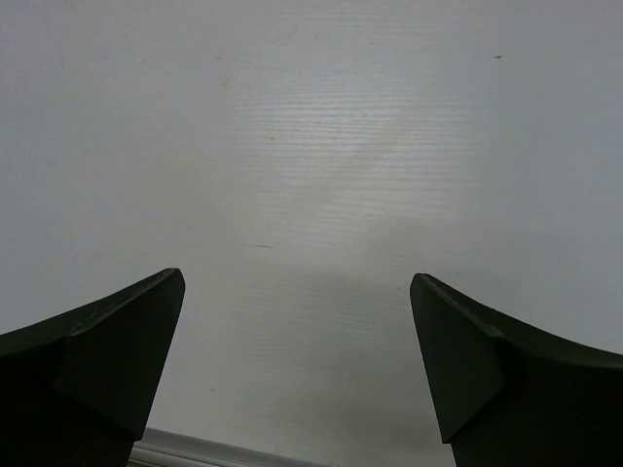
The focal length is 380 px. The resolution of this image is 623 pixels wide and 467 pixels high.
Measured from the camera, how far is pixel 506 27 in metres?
0.254

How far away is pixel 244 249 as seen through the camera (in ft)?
0.948

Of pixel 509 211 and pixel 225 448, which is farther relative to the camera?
pixel 225 448

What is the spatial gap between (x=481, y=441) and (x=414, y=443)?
0.201 metres

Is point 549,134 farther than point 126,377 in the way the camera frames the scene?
Yes

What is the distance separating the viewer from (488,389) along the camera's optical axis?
0.084 m

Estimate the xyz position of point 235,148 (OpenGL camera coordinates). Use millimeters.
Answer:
(-59, 70, -291)

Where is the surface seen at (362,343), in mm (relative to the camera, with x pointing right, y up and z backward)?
(36, -74, -270)

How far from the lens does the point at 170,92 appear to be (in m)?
0.303

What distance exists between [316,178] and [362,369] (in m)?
0.141

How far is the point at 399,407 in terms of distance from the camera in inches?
10.42

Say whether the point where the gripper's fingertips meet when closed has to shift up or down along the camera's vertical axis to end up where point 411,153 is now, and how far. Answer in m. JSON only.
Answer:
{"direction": "up", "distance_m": 0.077}

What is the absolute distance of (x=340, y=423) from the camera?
10.74 inches

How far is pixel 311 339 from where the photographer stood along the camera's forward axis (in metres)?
0.278

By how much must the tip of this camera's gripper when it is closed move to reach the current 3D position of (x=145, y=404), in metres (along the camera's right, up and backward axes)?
(-0.045, -0.035, 0.032)

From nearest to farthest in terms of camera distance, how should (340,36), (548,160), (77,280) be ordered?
(548,160)
(340,36)
(77,280)

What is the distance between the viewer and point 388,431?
10.47 inches

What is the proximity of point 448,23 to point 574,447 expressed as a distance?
27.6 cm

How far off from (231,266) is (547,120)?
0.242 meters

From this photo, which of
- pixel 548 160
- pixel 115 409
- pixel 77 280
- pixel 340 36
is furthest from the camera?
pixel 77 280

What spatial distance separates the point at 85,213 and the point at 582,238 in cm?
37.3

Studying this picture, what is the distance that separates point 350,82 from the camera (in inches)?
10.80

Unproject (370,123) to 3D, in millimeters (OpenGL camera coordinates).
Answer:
(42, 83, -271)

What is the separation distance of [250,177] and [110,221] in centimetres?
12.6

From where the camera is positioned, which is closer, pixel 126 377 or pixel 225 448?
pixel 126 377

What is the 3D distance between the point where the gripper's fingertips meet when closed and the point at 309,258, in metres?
0.129

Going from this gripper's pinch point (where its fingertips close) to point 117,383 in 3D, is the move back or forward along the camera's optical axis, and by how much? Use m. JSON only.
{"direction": "back", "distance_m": 0.049}
